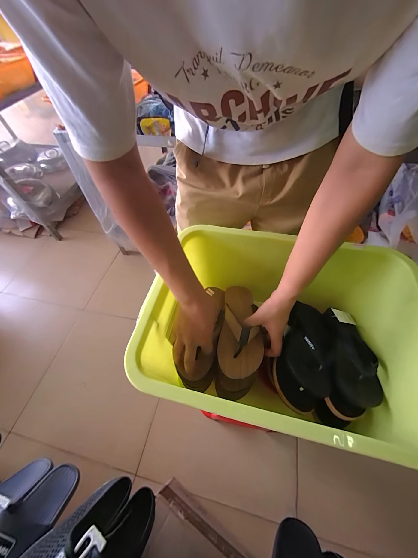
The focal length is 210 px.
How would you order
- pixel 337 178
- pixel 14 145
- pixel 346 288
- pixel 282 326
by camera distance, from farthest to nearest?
1. pixel 14 145
2. pixel 346 288
3. pixel 282 326
4. pixel 337 178

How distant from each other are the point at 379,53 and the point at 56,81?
1.091 ft

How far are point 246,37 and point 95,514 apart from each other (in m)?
0.80

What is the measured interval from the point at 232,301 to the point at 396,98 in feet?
1.50

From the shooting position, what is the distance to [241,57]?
0.21m

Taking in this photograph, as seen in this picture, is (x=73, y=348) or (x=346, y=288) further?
(x=73, y=348)

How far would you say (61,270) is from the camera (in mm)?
1716

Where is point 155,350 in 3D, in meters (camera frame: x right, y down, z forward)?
(-0.106, 0.142, 0.429)

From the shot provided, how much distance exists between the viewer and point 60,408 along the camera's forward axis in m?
1.05

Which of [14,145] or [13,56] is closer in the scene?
[13,56]

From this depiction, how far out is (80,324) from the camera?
1244mm

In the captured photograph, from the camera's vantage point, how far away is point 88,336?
49.37 inches

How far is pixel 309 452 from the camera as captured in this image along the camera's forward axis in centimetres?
86.4

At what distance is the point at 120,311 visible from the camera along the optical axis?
1.40 meters

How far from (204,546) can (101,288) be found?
1.23 m

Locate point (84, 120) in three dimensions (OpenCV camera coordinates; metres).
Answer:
(-0.140, -0.179, 0.242)

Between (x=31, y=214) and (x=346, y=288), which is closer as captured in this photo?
(x=346, y=288)

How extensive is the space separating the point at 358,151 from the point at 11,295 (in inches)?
77.28

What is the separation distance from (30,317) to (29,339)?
15.2cm

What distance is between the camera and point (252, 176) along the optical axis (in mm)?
490

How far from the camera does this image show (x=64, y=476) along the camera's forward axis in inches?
21.60

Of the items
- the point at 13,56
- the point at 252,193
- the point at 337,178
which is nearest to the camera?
the point at 337,178

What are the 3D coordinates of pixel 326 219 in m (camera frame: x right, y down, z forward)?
(0.194, -0.099, 0.354)
